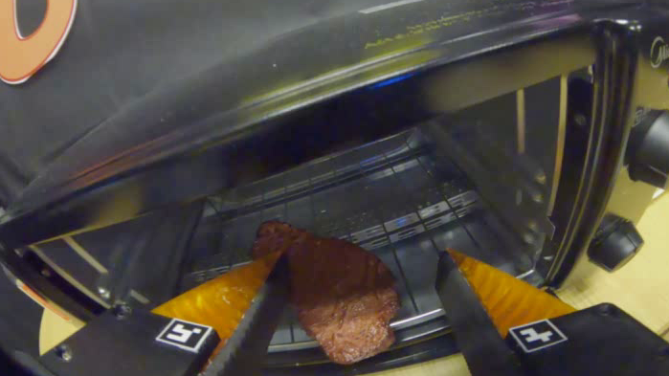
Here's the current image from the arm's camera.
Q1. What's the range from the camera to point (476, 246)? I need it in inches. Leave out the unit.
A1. 7.3

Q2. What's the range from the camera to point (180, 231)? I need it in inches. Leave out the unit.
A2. 10.2

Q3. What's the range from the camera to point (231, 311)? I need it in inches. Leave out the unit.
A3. 4.1

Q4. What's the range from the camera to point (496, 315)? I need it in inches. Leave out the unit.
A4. 3.5

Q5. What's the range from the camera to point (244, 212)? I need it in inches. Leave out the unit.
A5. 11.2

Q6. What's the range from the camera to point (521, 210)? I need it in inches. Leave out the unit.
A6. 5.9

